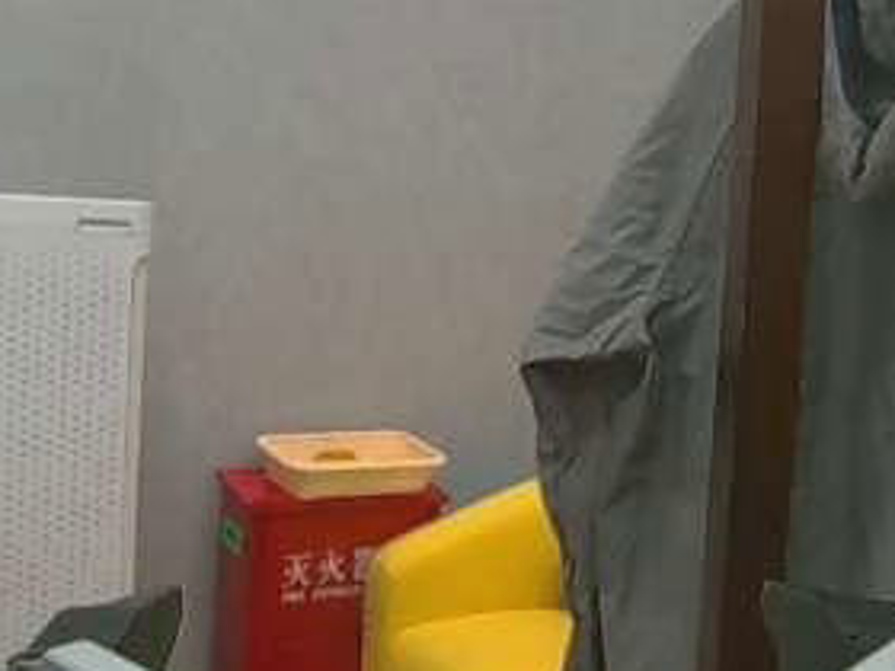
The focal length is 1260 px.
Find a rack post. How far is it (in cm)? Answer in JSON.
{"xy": [730, 631], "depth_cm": 65.3}
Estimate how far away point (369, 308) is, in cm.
228.6
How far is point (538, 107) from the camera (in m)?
2.37
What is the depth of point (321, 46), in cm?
218.5
